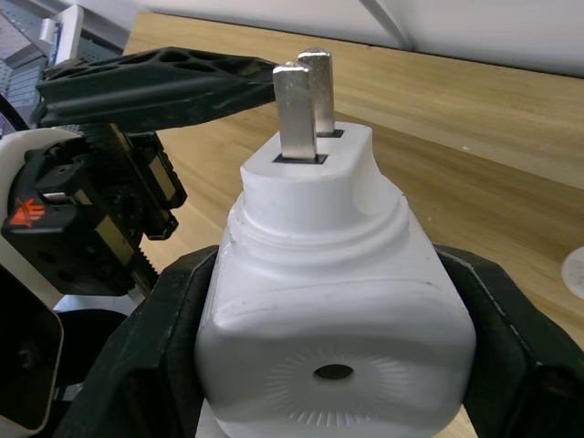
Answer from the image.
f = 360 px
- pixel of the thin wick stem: not in view
- depth reading for the surface at (431, 63): 10 inches
- mosquito repellent heater (x, y): (328, 302)
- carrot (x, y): not in the image
- measured depth of the surface at (475, 319): 3 inches
